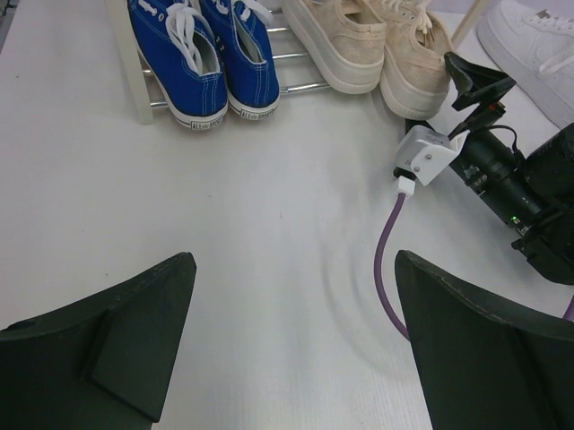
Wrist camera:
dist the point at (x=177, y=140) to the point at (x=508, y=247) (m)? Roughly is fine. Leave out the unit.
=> 0.44
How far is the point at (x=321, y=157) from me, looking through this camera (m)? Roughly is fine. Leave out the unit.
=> 0.46
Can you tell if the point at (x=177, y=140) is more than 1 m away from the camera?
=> no
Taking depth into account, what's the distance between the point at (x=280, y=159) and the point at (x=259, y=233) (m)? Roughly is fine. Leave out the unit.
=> 0.11
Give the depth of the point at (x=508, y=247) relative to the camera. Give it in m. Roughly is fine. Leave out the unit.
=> 0.44
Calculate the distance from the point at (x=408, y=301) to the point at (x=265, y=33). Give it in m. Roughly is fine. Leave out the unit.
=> 0.43
